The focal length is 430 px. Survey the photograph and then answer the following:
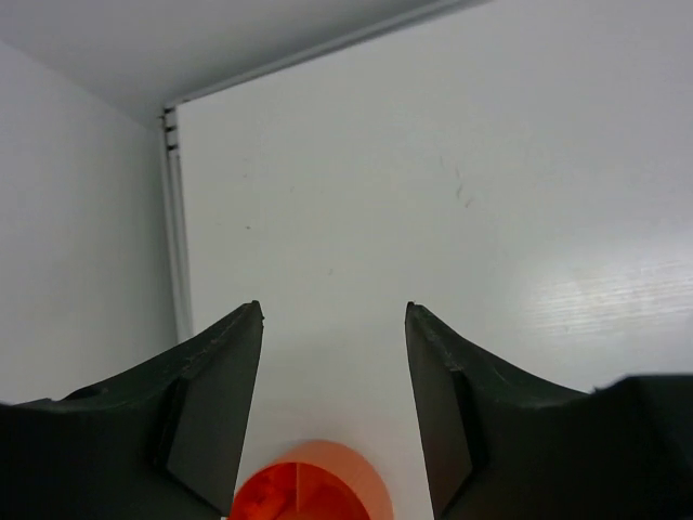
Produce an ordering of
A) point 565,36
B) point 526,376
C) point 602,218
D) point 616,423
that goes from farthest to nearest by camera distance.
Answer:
point 565,36 > point 602,218 > point 526,376 > point 616,423

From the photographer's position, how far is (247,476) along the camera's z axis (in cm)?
48.3

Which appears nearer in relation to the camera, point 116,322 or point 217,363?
point 217,363

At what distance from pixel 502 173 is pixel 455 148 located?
59mm

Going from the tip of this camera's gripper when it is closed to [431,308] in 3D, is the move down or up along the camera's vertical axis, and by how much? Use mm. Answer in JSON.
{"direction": "down", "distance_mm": 32}

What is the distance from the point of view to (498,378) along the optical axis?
0.080 meters

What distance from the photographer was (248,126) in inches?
21.67

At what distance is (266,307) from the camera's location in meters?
0.507

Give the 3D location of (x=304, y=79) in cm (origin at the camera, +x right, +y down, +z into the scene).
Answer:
(-5.8, -23.0, 53.7)

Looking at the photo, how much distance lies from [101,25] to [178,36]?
83 mm

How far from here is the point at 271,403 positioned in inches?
19.23

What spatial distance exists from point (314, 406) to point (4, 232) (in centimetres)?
37.6

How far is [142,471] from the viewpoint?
66mm

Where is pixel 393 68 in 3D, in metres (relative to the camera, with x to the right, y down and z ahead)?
(0.051, -0.229, 0.505)

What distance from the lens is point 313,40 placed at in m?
0.565

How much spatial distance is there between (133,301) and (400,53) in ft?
1.568

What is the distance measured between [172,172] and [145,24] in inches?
7.16

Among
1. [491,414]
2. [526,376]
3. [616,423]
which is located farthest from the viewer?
[526,376]

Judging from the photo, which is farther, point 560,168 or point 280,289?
point 280,289

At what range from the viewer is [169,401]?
7.5 centimetres

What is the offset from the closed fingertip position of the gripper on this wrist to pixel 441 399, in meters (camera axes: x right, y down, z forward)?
(0.027, 0.012, -0.056)

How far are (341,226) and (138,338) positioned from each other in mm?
325

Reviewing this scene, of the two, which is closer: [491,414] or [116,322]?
[491,414]

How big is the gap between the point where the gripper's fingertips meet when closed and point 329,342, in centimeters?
33.9

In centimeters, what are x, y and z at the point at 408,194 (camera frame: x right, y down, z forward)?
(6.5, -7.5, 47.9)

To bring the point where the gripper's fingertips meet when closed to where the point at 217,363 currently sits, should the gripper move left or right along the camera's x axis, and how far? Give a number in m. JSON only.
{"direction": "left", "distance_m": 0.025}

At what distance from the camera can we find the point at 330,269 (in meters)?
0.491
